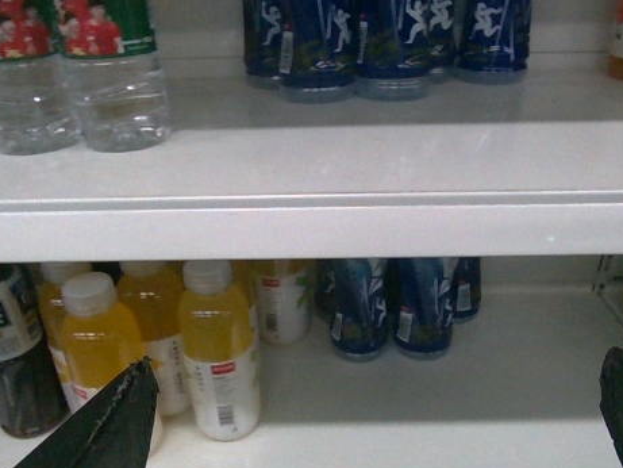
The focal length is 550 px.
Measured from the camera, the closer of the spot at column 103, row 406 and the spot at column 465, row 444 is the spot at column 103, row 406.
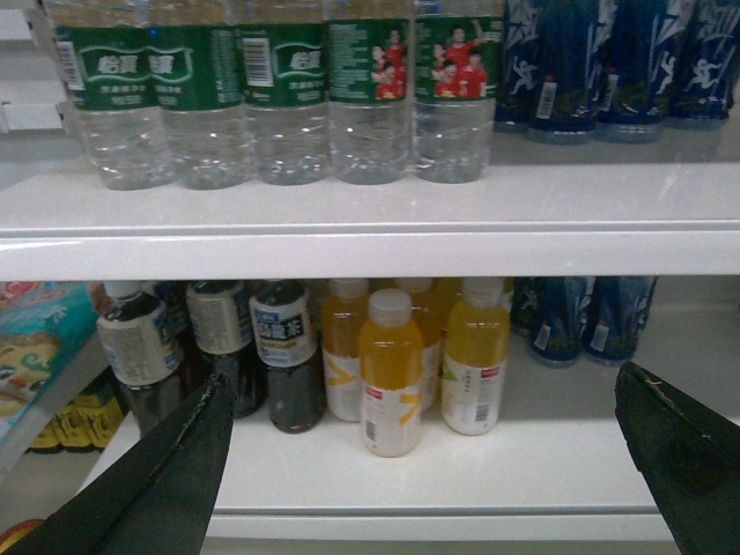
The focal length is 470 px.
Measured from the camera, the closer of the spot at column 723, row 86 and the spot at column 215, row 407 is the spot at column 215, row 407.
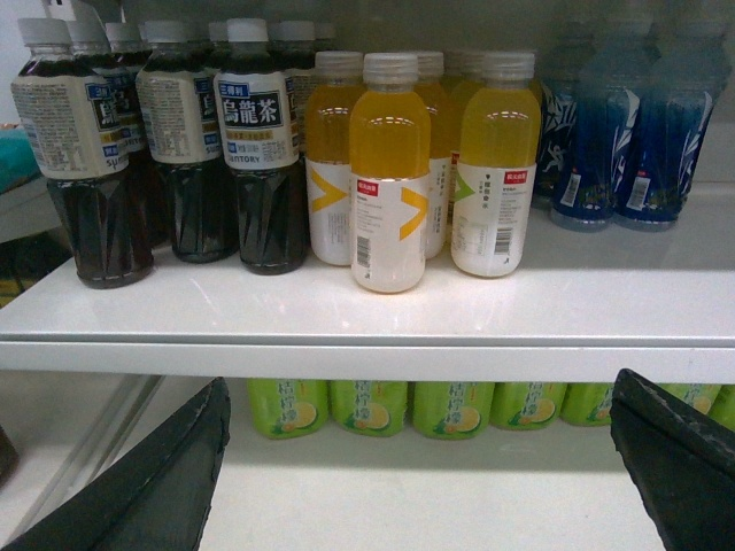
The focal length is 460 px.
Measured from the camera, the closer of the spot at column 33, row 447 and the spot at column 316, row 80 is the spot at column 316, row 80.
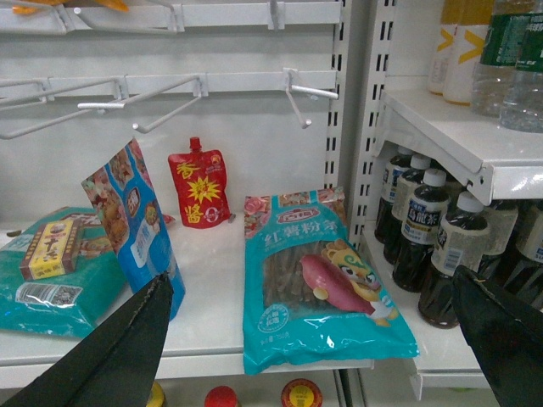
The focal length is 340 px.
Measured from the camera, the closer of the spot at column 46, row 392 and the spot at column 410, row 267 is the spot at column 46, row 392.
